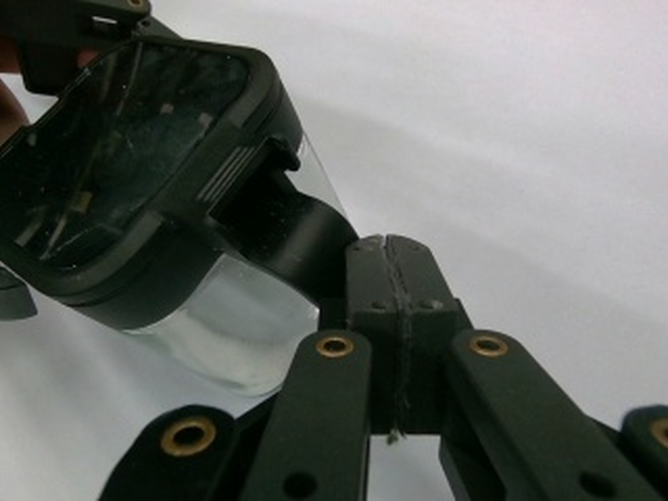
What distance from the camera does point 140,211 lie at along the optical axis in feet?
0.307

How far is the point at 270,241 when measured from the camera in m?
0.082

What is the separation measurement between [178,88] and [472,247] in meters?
0.108

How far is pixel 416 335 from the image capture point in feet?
0.246

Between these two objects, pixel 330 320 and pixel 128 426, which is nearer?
pixel 330 320

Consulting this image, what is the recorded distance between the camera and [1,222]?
10.8 cm

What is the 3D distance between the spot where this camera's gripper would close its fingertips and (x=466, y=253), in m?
0.060

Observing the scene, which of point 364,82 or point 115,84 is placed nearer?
point 115,84

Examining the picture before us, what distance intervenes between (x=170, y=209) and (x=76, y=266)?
2.2 centimetres

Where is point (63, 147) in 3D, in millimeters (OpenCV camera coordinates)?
(-68, -26, 115)

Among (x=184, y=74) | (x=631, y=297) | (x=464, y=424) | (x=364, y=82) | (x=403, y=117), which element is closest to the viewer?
(x=464, y=424)

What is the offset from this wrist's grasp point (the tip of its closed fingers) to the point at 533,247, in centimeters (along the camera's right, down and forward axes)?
(5.6, -0.8, 4.1)

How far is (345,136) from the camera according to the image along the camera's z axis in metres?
0.212

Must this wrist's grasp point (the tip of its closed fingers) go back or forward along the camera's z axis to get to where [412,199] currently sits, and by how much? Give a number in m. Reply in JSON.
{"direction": "forward", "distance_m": 0.069}

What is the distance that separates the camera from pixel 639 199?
0.150 meters

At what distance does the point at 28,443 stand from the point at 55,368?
30mm

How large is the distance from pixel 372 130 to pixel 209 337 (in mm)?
127

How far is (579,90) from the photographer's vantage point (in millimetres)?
182

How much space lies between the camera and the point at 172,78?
113 mm

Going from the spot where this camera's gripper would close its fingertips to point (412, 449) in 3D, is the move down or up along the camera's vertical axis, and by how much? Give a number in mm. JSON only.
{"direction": "down", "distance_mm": 51}

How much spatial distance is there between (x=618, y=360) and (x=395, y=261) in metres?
0.084

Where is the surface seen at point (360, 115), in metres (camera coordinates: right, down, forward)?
(0.013, -0.064, 0.216)

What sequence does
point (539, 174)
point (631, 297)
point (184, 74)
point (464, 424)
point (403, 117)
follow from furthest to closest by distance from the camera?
point (403, 117), point (539, 174), point (631, 297), point (184, 74), point (464, 424)

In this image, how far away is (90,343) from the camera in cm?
19.5

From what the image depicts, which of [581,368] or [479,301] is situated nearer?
[581,368]

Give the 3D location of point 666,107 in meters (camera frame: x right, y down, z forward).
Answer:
(0.125, -0.054, 0.165)

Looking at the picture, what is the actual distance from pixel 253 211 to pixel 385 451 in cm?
8.2
